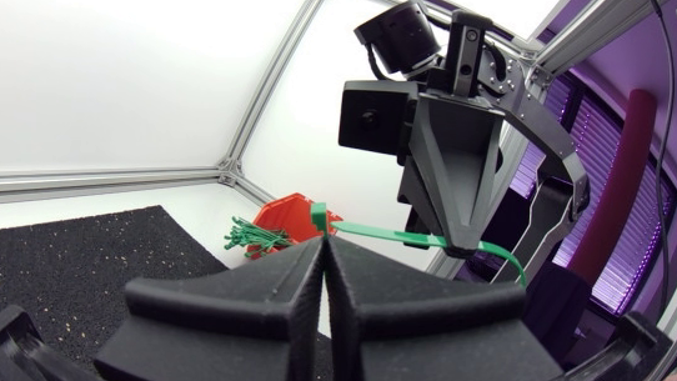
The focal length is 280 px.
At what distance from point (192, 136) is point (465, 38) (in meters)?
0.728

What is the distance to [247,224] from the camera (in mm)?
509

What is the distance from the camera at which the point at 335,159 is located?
31.94 inches

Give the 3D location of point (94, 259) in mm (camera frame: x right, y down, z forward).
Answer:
(-349, 110, 288)

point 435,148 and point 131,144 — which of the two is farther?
point 131,144

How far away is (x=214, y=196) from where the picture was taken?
734mm

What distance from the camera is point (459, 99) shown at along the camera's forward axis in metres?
0.135

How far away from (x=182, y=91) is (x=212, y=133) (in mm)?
194

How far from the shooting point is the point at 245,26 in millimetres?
622

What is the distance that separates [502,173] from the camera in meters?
0.675

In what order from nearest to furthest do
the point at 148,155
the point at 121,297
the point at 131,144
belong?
the point at 121,297 < the point at 131,144 < the point at 148,155

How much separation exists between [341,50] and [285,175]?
419mm

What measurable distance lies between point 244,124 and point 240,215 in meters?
0.303

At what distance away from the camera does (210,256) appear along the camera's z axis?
47.8 cm

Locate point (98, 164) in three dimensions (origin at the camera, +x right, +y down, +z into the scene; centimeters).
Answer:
(-50.0, -4.2, 43.3)

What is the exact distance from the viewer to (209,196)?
2.354 feet

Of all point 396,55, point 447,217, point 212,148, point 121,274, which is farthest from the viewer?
point 212,148

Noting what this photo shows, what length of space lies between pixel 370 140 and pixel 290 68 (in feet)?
2.424

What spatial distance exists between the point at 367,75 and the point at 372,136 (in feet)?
2.131

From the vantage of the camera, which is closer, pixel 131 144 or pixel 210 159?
pixel 131 144

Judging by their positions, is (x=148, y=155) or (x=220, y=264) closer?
(x=220, y=264)

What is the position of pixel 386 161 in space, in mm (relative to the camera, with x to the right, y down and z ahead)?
(134, -79, 777)

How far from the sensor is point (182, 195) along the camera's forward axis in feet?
2.094
